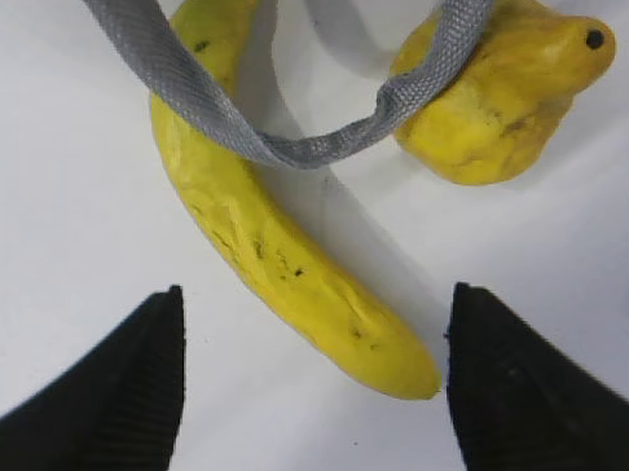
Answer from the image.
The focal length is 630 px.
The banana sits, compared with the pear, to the left in the photo.
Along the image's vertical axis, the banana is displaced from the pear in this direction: down.
